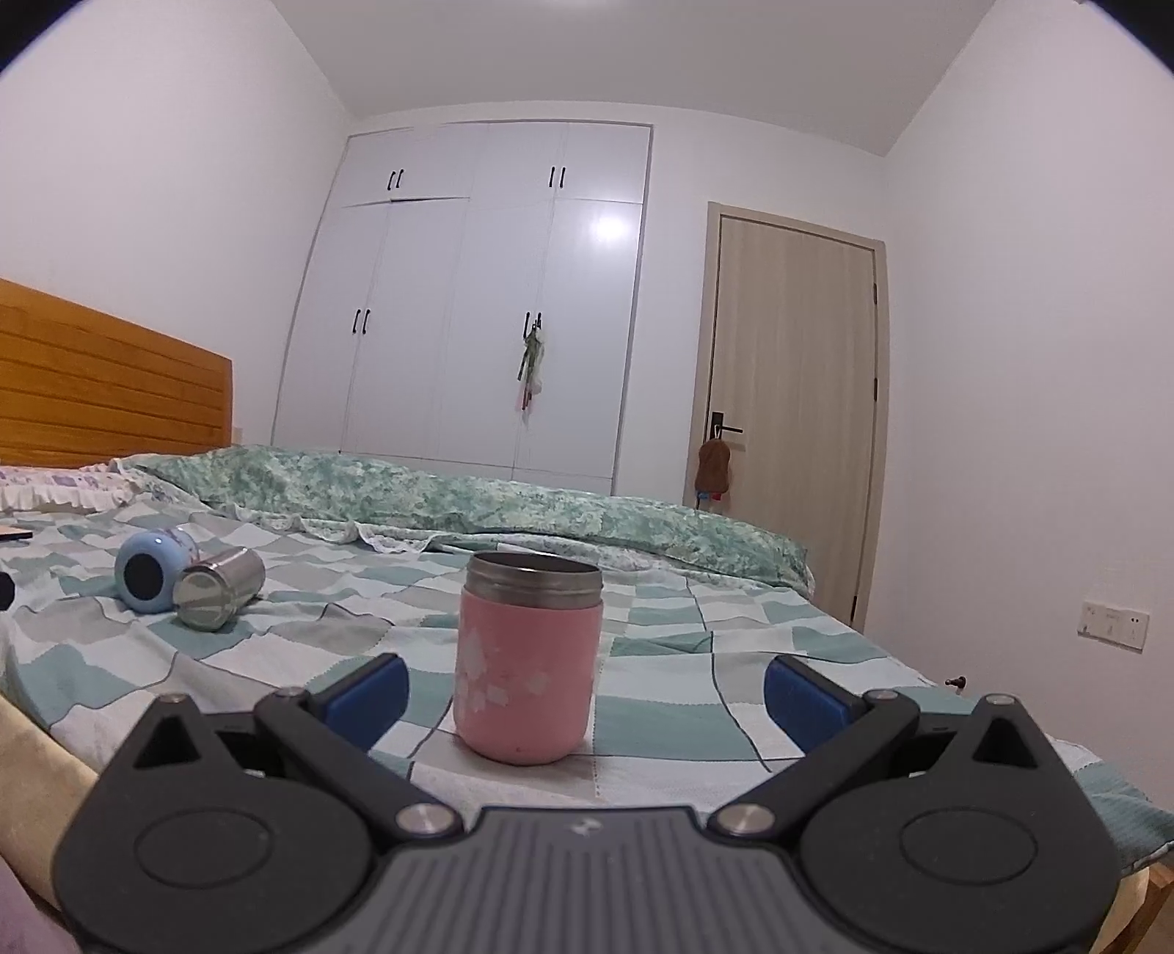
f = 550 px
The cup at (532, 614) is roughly 0.078 m across.
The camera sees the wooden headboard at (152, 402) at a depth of 1.469 m.
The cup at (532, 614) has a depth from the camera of 0.282 m.
